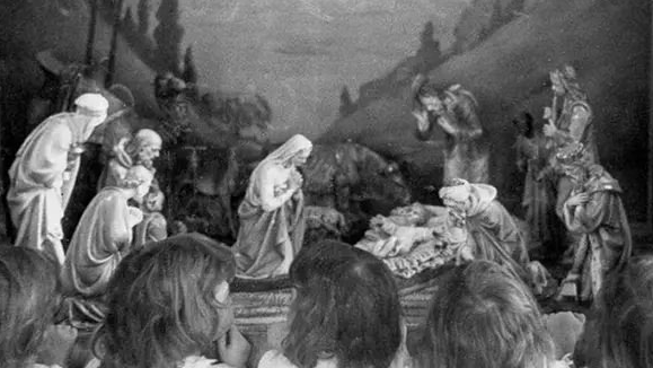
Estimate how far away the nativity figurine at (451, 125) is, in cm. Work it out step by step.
Endpoints: (420, 78), (445, 185)
True size ≈ 40.1 cm
Apparent size = √((445 - 420)² + (185 - 78)²) = 110 px
Focal length ≈ 1720 px
Distance from the camera = focal length × true size / apparent size = 1720 × 40.1 / 110 = 627.0 cm
